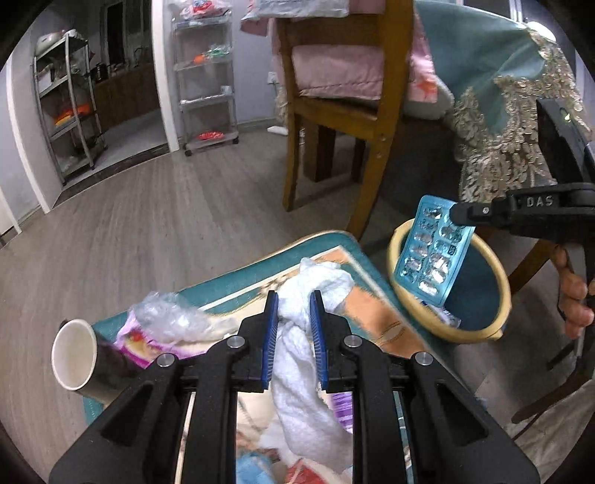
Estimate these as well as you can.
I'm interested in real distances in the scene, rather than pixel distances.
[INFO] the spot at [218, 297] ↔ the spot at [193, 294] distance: 4.0 centimetres
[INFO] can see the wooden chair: True
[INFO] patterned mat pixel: [262, 264]
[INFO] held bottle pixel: Not found
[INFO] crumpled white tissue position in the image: [298, 357]
